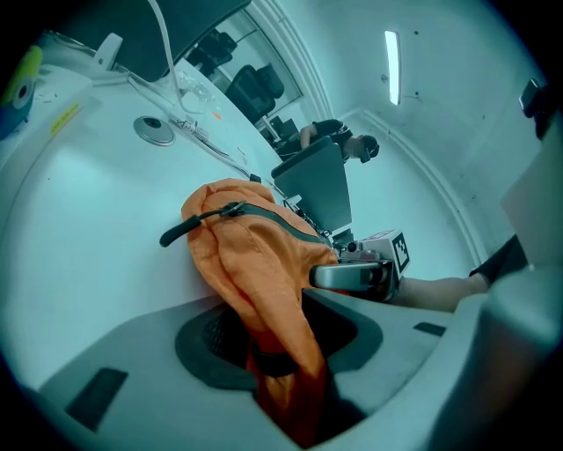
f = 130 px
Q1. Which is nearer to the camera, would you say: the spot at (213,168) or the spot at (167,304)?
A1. spot at (167,304)

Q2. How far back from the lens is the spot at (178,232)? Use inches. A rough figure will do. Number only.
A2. 3

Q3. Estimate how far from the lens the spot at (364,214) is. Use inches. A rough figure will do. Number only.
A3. 78

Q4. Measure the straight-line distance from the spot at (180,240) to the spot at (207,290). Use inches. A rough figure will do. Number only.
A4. 2

